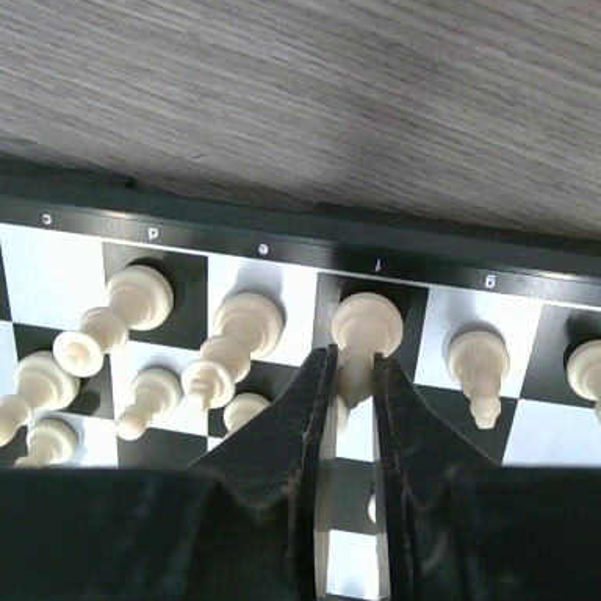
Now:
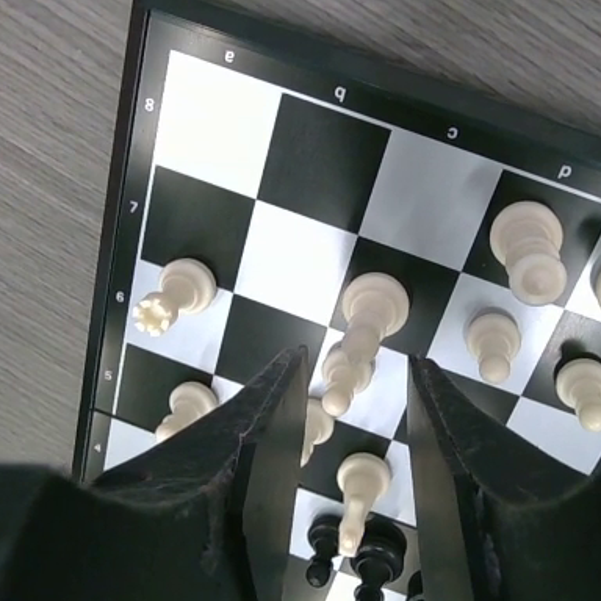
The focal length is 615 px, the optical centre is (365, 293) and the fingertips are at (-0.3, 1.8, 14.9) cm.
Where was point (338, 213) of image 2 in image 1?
out of view
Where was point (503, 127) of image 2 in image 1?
[85, 206]
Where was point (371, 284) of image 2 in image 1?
[29, 363]
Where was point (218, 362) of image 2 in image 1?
out of view
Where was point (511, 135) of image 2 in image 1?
[94, 212]
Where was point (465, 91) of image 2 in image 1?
[54, 178]
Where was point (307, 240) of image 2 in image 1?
out of view
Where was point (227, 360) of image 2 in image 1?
out of view
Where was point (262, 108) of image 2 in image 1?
out of view
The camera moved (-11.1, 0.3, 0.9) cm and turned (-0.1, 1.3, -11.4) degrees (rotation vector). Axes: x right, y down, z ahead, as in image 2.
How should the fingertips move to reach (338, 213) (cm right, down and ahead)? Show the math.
Match in image 1: out of view, so can't triangulate
Estimated depth: about 17.5 cm
Right of the camera = (x - centre x) * depth / focal length = (338 - 365) * 17.5 / 615 = -0.8 cm
Down from the camera = (y - centre y) * depth / focal length = (213 - 293) * 17.5 / 615 = -2.3 cm
From the fingertips = (right, down, depth) - fingertips = (-0.8, -2.3, 17.5) - (-0.3, 1.8, 14.9) = (-0.5, -4.1, 2.6) cm
Between the fingers? no
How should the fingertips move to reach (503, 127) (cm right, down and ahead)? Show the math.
Match in image 1: (85, 206)
Lens distortion: small
Without the rotation = (85, 206) rotated by (0.1, -1.3, 11.4) degrees = (91, 148)
Shift in x = 91 - 503 = -412 px
Pixels from centre = 91 - 365 = -274 px
Depth = (focal length * move right - pixels from centre * move ahead) / shift = (615 * (-11.1) - (-274) * 0.9) / (-412) = (-6826.5 - (-246.6)) / (-412) = -6579.9 / (-412) = 16.0 cm
Right of the camera = (x - centre x) * depth / focal length = (503 - 365) * 16.0 / 615 = 3.6 cm
Down from the camera = (y - centre y) * depth / focal length = (127 - 293) * 16.0 / 615 = -4.3 cm
From the fingertips = (right, down, depth) - fingertips = (3.6, -4.3, 16.0) - (-0.3, 1.8, 14.9) = (3.9, -6.1, 1.1) cm
Between the fingers? no
